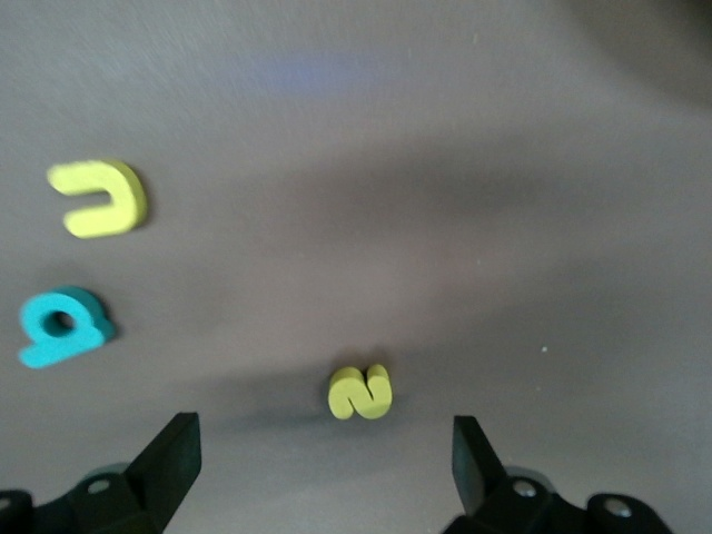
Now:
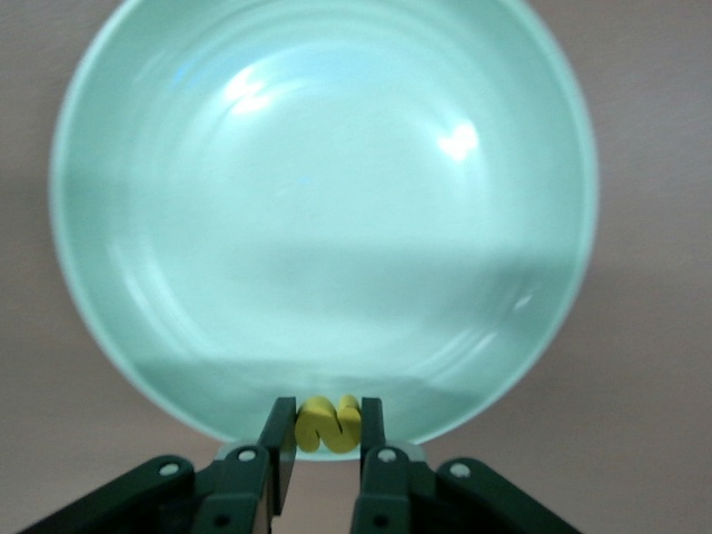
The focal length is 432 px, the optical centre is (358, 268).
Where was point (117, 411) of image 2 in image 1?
[622, 146]
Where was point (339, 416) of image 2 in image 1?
moved
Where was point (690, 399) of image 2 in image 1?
out of view
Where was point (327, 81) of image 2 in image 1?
out of view
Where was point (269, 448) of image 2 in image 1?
on the gripper
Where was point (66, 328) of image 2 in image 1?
[546, 44]
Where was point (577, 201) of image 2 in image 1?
out of view
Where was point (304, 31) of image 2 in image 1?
out of view
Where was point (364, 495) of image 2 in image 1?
on the gripper
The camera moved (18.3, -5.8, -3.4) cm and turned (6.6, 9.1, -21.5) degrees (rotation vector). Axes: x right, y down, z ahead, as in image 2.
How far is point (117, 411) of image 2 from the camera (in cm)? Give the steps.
Match in image 1: (622, 146)
Lens distortion: small
With the camera's turn undone = (622, 146) rotated by (-6.6, -9.1, 21.5) degrees = (549, 287)
Shift in x = 549 - 117 = 432 px
Pixels from centre = 549 - 358 = 191 px
Depth = (focal length * move right - pixels from centre * move ahead) / shift = (432 * 18.3 - 191 * (-3.4)) / 432 = (7905.6 - (-649.4)) / 432 = 8555 / 432 = 19.8 cm
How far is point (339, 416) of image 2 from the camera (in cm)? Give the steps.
Match in image 1: it moved, so can't triangulate
Estimated depth: about 14.2 cm
